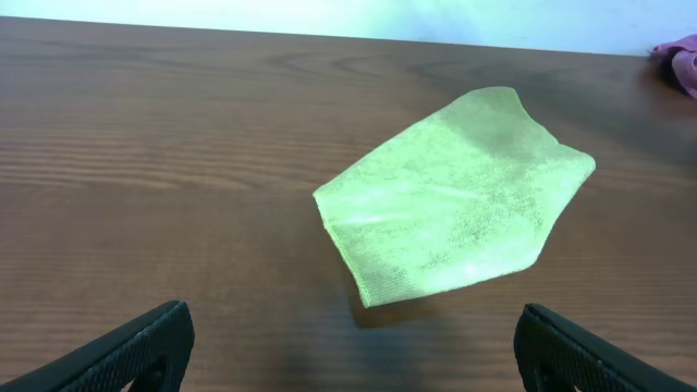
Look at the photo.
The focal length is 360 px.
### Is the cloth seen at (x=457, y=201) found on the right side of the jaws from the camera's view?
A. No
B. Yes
B.

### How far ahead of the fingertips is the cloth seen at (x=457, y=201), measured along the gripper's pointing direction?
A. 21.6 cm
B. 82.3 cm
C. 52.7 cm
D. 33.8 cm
A.

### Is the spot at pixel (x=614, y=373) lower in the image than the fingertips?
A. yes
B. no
A.

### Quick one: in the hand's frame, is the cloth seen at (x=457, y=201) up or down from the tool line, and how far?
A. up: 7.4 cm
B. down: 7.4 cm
B.

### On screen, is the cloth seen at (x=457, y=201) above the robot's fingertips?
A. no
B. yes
B.

